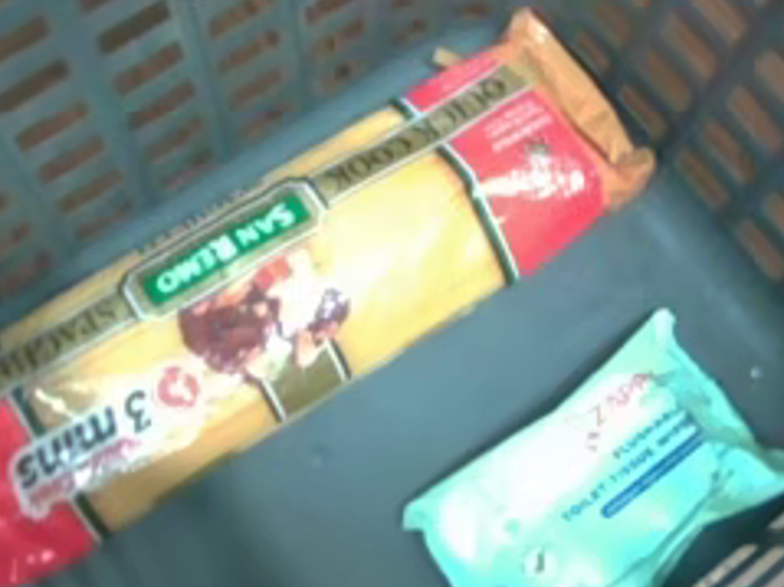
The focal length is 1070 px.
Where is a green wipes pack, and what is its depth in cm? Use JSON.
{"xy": [565, 516], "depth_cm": 37.6}
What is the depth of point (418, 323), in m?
0.409
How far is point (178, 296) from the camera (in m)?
0.388
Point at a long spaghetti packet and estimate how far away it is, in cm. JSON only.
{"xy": [11, 460], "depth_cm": 36.8}
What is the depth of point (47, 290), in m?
0.413
